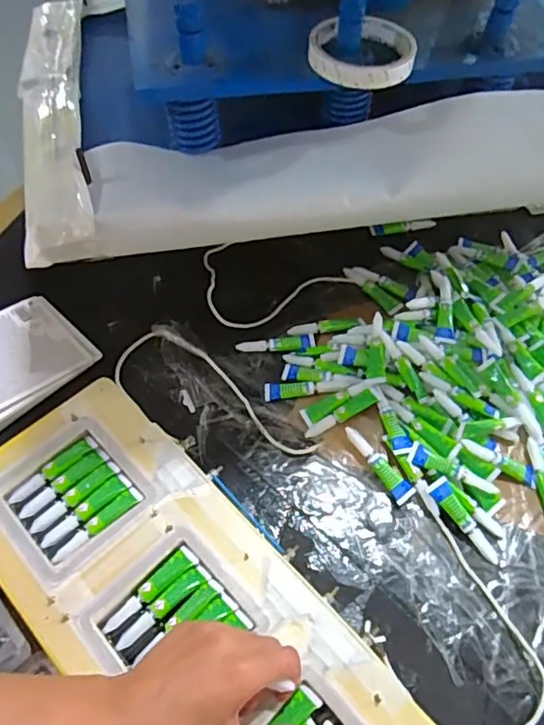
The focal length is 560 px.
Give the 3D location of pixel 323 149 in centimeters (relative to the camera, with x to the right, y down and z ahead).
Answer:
(4.7, -19.4, 50.7)

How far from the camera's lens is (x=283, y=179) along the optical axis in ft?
1.640

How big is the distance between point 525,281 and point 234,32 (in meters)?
0.396

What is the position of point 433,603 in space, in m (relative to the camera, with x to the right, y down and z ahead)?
(0.135, 0.200, 0.464)

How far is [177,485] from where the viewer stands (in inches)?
18.56

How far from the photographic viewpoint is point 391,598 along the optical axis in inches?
18.35

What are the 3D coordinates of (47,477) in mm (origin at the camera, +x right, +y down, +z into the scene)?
(-190, 98, 474)

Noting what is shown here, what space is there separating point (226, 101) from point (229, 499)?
33.8cm

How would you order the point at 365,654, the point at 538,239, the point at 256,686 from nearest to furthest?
1. the point at 256,686
2. the point at 365,654
3. the point at 538,239

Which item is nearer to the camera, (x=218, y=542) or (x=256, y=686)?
(x=256, y=686)

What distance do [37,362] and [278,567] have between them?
0.317 m

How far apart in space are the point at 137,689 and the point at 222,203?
14.61 inches

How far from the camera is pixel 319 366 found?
567mm

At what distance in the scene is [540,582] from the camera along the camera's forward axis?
472mm

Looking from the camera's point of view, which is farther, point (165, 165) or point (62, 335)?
point (62, 335)

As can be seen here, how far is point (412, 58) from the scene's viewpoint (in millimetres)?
457

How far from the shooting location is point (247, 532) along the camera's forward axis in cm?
45.1

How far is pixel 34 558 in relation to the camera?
43.9 centimetres

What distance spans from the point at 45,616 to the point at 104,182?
350 millimetres

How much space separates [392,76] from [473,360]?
27.5 centimetres

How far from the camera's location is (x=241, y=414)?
0.550 meters

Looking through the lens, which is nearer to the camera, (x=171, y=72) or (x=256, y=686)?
(x=256, y=686)

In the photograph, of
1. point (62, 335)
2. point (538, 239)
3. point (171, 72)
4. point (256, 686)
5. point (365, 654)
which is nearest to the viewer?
point (256, 686)
